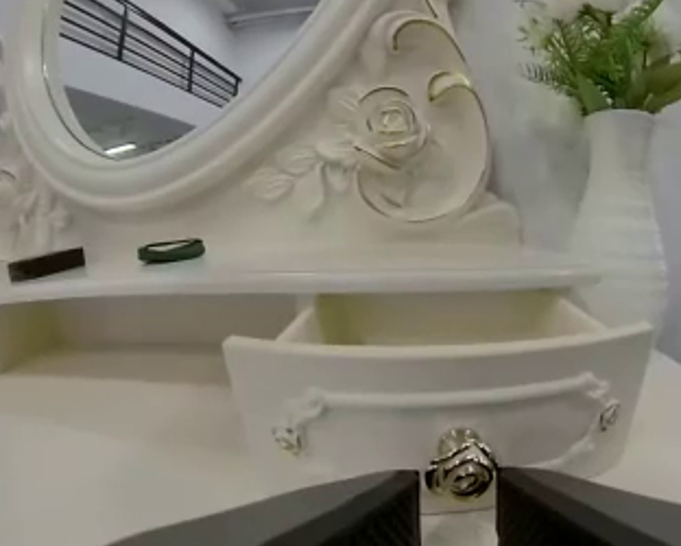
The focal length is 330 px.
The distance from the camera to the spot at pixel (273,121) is 28.5 cm.
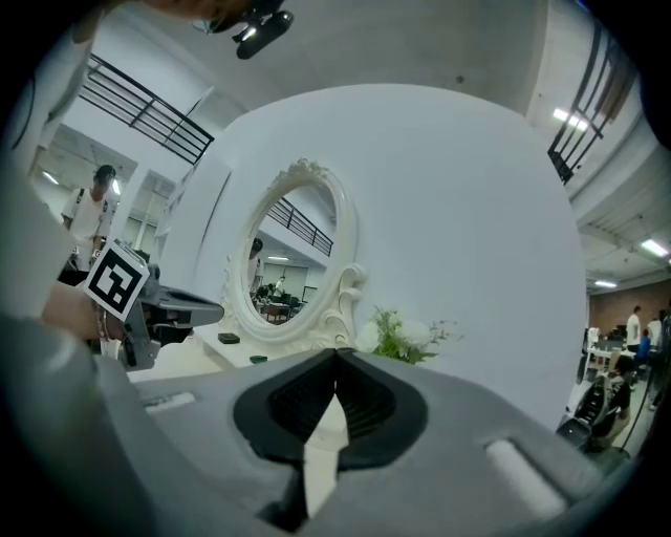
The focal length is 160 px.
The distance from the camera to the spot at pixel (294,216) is 61.1 cm.
